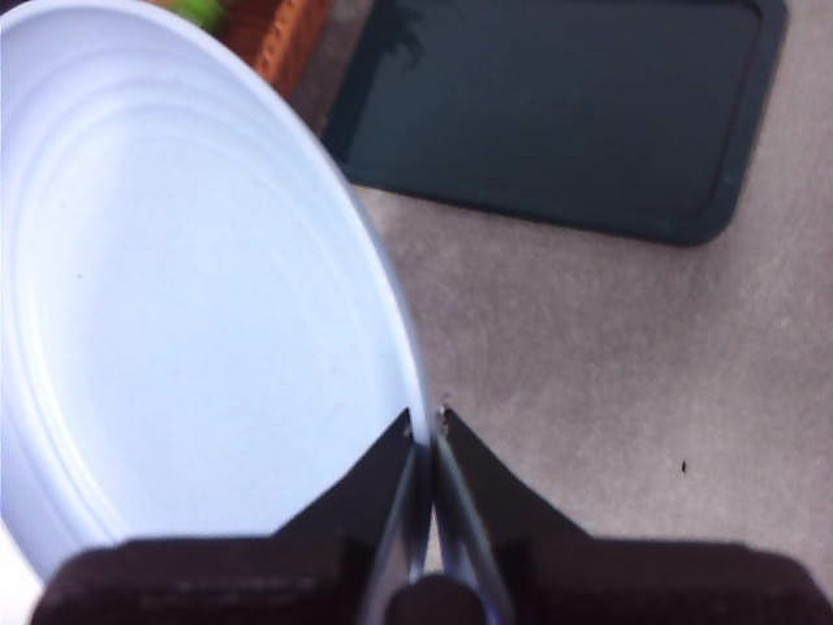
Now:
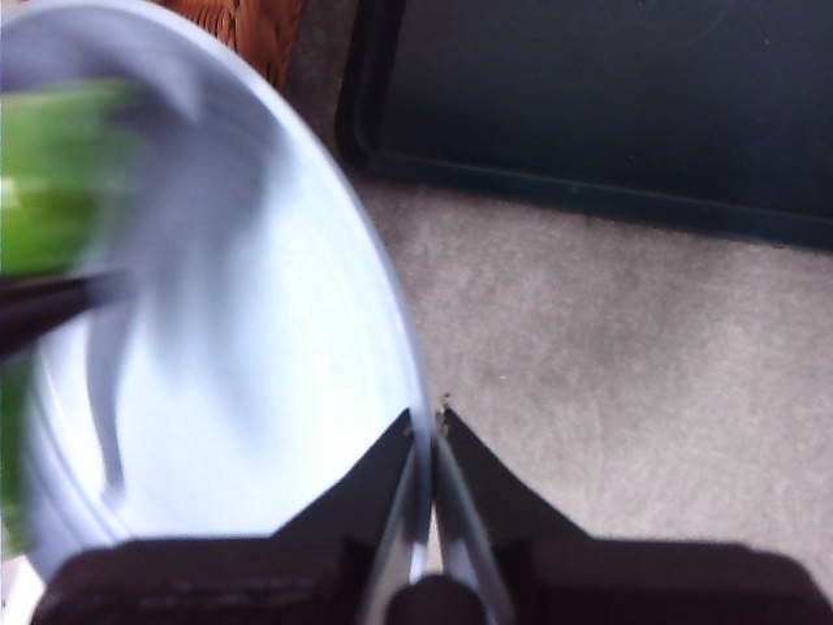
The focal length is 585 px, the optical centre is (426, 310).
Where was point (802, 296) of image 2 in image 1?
[609, 259]
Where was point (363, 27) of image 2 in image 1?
[348, 85]
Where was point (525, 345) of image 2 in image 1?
[440, 293]
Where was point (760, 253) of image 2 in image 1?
[587, 235]
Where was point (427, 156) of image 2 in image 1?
[384, 169]
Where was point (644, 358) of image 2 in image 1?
[517, 299]
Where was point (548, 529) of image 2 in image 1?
on the gripper
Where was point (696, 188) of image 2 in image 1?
[553, 196]
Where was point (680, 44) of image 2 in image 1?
[547, 116]
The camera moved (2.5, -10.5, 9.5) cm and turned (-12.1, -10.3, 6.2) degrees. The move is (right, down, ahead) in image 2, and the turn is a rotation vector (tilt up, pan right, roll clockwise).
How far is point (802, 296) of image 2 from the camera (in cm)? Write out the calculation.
Same point in image 1: (609, 259)
Lens distortion: small
With the camera's turn undone = (609, 259) rotated by (12.1, 10.3, -6.2) degrees = (730, 92)
Disparity in y = 92 − 296 = -204 px
Pixels from centre = 92 − 310 = -218 px
Depth = (focal length × move down − pixels from centre × move ahead) ÷ disparity = (585 × (-10.5) − (-218) × 9.5) ÷ (-204) = (-6142.5 − (-2071)) ÷ (-204) = -4071.5 ÷ (-204) = 20.0 cm
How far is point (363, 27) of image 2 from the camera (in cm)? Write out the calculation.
Same point in image 1: (348, 85)
Lens distortion: small
With the camera's turn undone = (348, 85) rotated by (12.1, 10.3, -6.2) degrees = (418, -63)
Disparity in y = -63 − 27 = -90 px
Pixels from centre = -63 − 310 = -373 px
Depth = (focal length × move down − pixels from centre × move ahead) ÷ disparity = (585 × (-10.5) − (-373) × 9.5) ÷ (-90) = (-6142.5 − (-3543.5)) ÷ (-90) = -2599 ÷ (-90) = 28.9 cm
